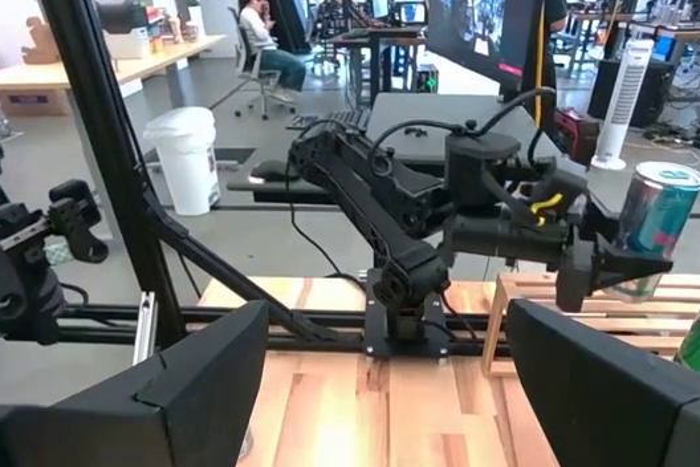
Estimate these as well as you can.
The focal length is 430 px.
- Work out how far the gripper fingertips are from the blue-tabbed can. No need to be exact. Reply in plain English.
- 39 centimetres.
